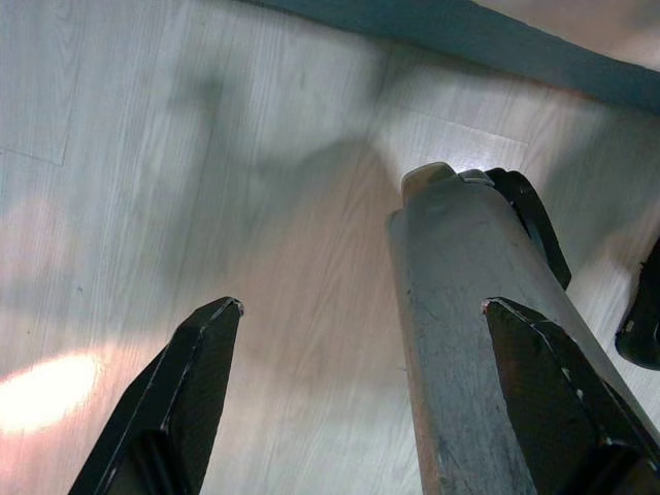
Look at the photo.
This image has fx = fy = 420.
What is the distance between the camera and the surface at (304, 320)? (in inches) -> ~20.2 in
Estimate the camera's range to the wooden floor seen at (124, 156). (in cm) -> ~48.2 cm
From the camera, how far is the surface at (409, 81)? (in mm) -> ~454 mm
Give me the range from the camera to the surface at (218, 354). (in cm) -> ~9.3 cm
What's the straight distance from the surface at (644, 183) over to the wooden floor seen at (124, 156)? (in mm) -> ~588 mm
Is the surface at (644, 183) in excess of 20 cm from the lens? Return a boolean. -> true
